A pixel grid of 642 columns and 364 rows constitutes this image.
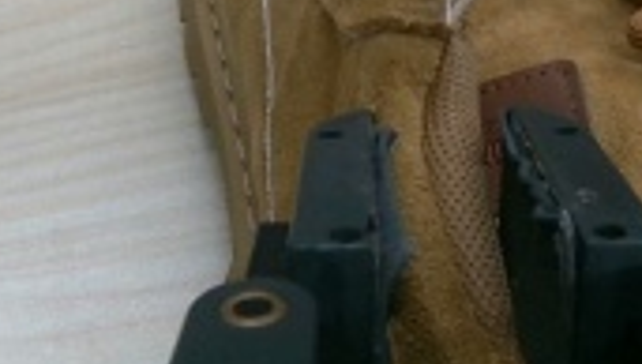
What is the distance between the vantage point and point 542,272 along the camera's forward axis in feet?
0.283

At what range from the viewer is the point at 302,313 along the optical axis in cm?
7.0

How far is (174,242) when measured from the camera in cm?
24.1

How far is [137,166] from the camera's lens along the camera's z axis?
24.8 cm

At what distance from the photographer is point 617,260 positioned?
0.246ft
